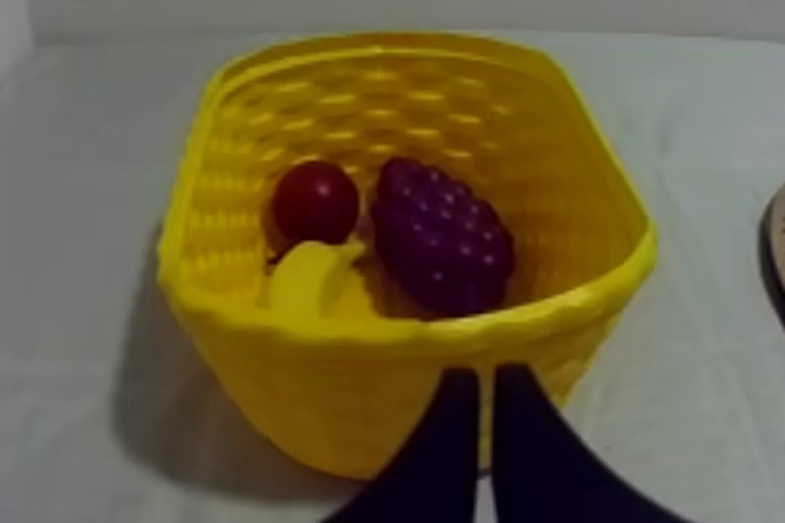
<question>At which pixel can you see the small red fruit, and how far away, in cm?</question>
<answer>(316, 202), 40 cm</answer>
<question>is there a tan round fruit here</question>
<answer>No</answer>
